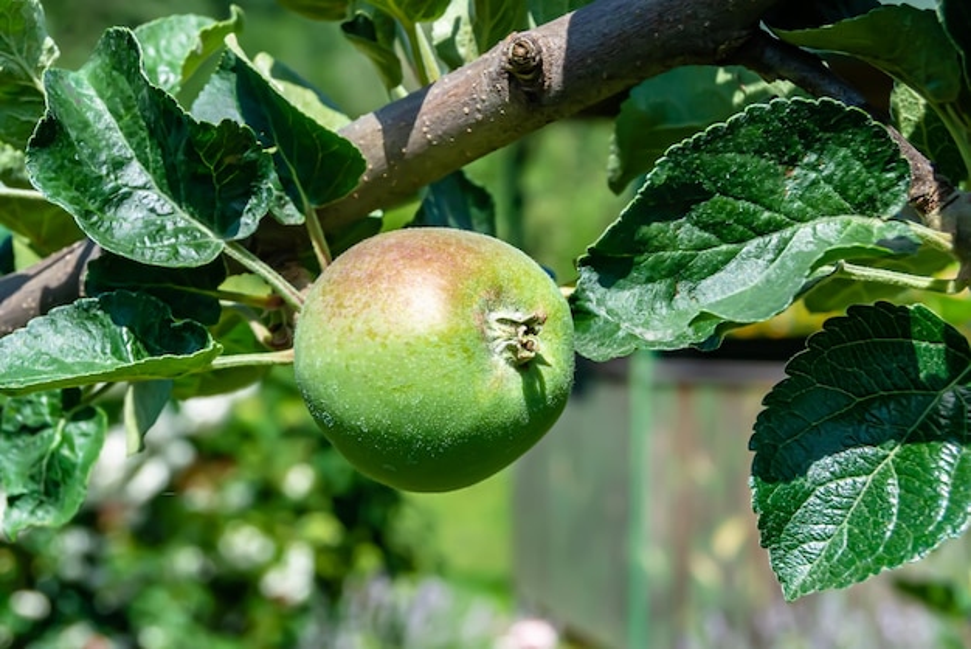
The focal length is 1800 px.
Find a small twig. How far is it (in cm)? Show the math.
Pixel: (844, 92)
Opposite edges: (753, 36), (953, 199)
Size in pixels = √((953 − 753)² + (199 − 36)²) = 258 px
Physical size ≈ 5.2 cm
Depth = focal length × physical size ÷ size in pixels = 1800 × 5.2 ÷ 258 = 36.3 cm
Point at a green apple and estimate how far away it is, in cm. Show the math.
Pixel: (433, 356)
Opposite edges: (297, 362), (573, 350)
Size in pixels = √((573 − 297)² + (362 − 350)²) = 276 px
Physical size ≈ 5.6 cm
Depth = focal length × physical size ÷ size in pixels = 1800 × 5.6 ÷ 276 = 36.5 cm
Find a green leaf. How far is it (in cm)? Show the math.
Pixel: (740, 227)
Opposite edges: (576, 323), (889, 137)
Size in pixels = √((889 − 576)² + (323 − 137)²) = 364 px
Physical size ≈ 7.0 cm
Depth = focal length × physical size ÷ size in pixels = 1800 × 7.0 ÷ 364 = 34.6 cm
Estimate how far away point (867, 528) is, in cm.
34.5
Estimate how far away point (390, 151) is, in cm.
41.0
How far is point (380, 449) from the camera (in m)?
0.37
